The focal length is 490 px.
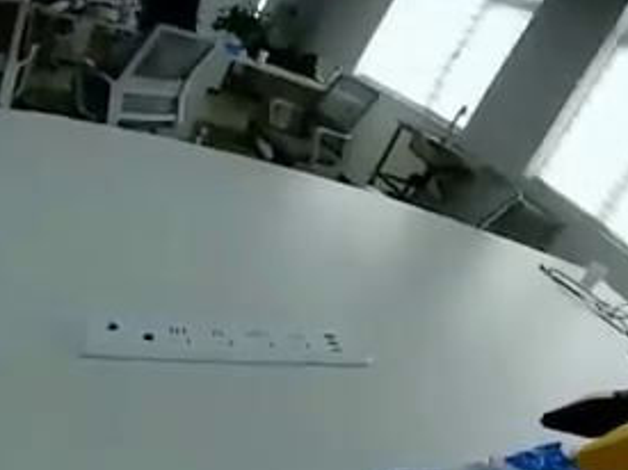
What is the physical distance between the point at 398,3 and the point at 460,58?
4.138 ft

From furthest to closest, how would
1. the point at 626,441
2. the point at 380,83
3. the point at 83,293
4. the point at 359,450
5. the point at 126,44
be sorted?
the point at 380,83, the point at 126,44, the point at 83,293, the point at 359,450, the point at 626,441

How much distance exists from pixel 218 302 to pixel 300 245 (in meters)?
0.239

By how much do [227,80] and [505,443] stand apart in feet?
18.170

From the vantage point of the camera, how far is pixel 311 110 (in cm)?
324.9

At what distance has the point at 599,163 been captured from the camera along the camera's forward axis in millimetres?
2375

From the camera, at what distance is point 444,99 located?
3.540 m

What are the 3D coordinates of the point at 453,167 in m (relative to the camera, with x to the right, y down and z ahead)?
(0.861, -0.445, 2.947)

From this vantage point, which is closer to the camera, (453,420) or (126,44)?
(453,420)

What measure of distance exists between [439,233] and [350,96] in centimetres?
225.8

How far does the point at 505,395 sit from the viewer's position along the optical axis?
1.791 ft

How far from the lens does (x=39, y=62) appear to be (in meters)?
3.441

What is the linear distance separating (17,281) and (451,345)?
52.4 cm

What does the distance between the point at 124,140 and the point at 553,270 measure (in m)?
1.275

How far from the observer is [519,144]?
2802mm

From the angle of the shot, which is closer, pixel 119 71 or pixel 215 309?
pixel 215 309

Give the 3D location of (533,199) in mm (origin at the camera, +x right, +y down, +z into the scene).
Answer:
(1288, -250, 2664)

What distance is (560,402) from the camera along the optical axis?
23.17 inches

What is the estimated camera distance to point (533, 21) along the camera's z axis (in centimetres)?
287.6

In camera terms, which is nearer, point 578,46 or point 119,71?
point 119,71

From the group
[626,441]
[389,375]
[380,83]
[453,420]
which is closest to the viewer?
[626,441]

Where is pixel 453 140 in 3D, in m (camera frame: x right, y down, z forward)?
(0.958, -0.700, 3.292)

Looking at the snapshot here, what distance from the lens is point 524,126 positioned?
279.0 centimetres
